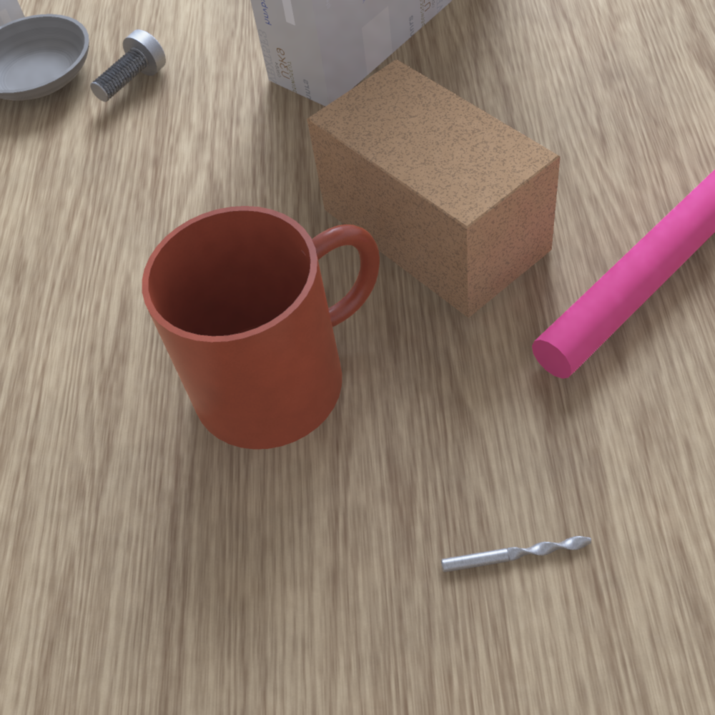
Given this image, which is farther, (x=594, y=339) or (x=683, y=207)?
(x=683, y=207)

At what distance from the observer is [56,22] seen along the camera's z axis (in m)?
0.677

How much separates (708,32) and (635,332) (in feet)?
0.855

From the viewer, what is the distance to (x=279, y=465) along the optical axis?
0.461m

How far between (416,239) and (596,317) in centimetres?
10.2

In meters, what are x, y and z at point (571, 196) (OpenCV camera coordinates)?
(0.126, -0.095, 0.545)

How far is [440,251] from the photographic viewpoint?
47.9 cm

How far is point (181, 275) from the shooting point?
1.480 feet

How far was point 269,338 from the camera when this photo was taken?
1.311 ft

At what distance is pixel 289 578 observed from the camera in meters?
0.426

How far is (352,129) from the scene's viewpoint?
49.3 cm

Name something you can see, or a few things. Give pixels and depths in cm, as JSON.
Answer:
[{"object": "box", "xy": [436, 184], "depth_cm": 46.3}, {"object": "bolt", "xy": [130, 64], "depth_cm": 63.4}]

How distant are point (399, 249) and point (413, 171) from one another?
0.187ft

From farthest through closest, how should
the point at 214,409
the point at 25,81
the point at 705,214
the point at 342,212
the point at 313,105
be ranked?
the point at 25,81, the point at 313,105, the point at 342,212, the point at 705,214, the point at 214,409

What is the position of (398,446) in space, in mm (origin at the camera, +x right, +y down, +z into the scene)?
(20, 44, 460)

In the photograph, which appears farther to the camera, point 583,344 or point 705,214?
point 705,214

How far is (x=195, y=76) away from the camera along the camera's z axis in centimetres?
65.1

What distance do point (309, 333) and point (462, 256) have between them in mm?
96
